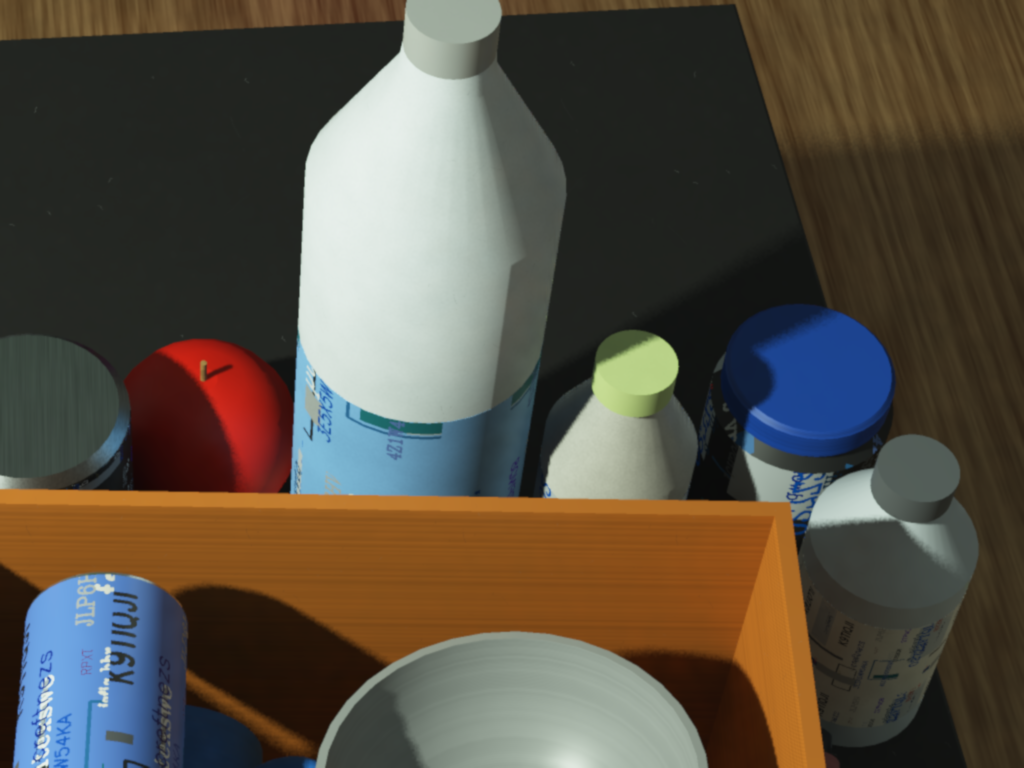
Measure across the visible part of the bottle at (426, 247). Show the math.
Physical span ≈ 8.6 cm
Edges: (302, 242), (556, 254)
Apparent span = sqrt((556 - 302)^2 + (254 - 242)^2) = 254 px
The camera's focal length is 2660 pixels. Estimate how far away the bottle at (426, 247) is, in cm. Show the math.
Distance from the camera = focal length * physical span / apparent span = 2660 * 8.6 / 254 = 90.1 cm
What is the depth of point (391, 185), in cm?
85.7
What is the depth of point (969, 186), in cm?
214.2
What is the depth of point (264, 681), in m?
0.966
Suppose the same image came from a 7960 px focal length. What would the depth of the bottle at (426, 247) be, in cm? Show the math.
Distance from the camera = focal length * physical span / apparent span = 7960 * 8.6 / 254 = 269.5 cm
